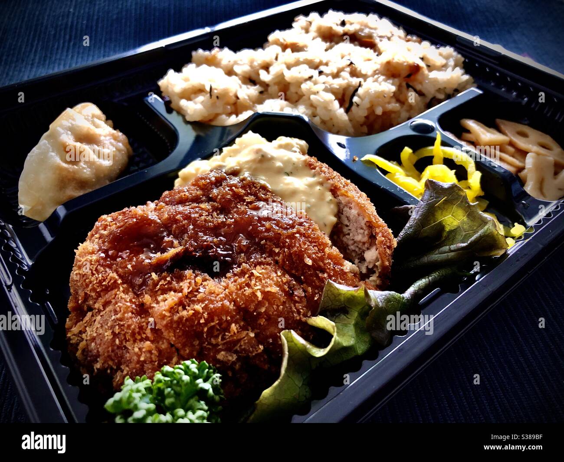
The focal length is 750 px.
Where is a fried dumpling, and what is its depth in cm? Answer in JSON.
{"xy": [71, 160], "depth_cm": 30.5}
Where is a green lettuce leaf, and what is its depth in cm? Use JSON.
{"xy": [368, 311], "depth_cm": 23.9}
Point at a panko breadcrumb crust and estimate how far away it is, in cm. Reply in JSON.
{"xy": [184, 287], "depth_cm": 23.4}
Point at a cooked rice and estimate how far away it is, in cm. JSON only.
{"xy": [321, 76], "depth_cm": 34.9}
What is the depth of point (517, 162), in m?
0.328
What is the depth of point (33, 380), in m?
0.228
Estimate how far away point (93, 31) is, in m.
0.457
